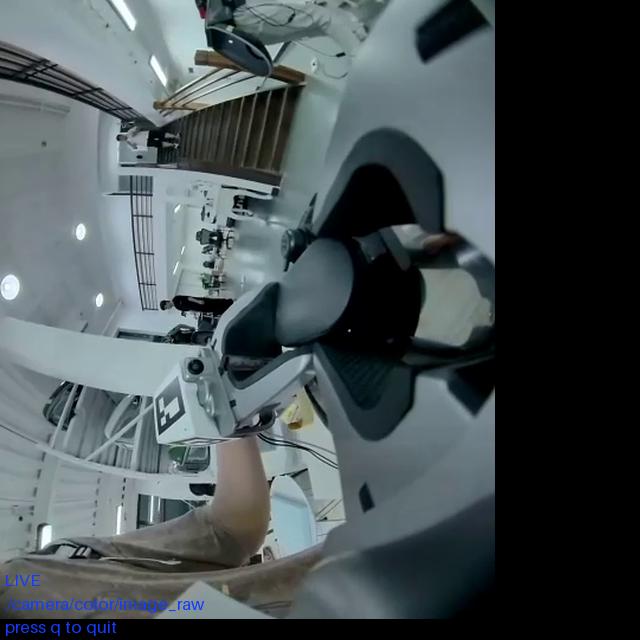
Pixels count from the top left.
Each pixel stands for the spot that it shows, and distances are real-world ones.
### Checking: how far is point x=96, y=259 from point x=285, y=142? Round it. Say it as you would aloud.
Seven hundred fourteen centimetres.

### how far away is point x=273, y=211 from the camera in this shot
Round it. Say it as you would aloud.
Two hundred eighteen centimetres.

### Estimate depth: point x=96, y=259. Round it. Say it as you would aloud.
Five hundred fifteen centimetres.

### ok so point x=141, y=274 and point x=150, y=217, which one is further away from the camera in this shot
Point x=141, y=274.

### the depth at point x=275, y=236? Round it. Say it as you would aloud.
Two hundred fifteen centimetres.

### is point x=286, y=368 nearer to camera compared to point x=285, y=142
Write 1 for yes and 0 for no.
1

